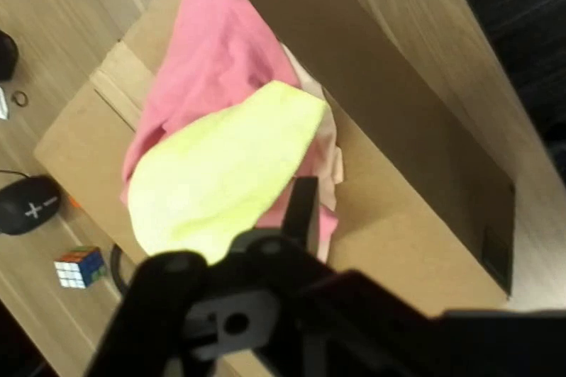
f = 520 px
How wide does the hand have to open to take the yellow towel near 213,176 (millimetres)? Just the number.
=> 103
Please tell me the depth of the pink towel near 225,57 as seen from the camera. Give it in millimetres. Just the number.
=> 462
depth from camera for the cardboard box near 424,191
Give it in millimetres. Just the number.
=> 511
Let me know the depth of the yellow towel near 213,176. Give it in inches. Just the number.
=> 18.0
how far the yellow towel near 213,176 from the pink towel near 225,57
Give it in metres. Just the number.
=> 0.106
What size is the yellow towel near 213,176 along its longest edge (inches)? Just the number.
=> 7.9
